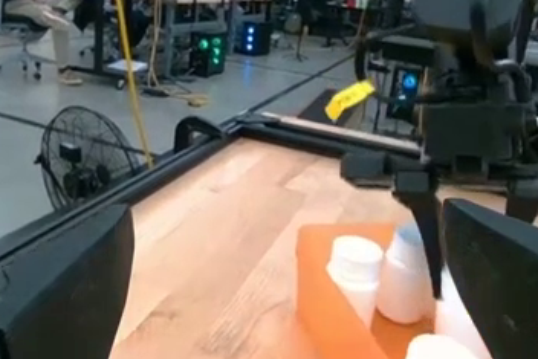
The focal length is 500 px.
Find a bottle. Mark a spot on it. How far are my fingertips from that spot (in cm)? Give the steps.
Where the fingertips would meet: at (283, 217), depth ≈ 11.0 cm
Bottle: at (404, 275), depth ≈ 37.3 cm
Forward = object depth − fingertip depth = 37.3 − 11.0 = 26.3 cm
Right of the fingertips ≈ 11.6 cm
Down from the fingertips ≈ 9.1 cm
Distance = √(forward² + right² + down²) = √(26.3² + 11.6² + 9.1²) = 30.2 cm
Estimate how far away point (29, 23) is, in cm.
462.4
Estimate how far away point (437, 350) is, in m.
0.269
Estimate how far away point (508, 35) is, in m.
0.295
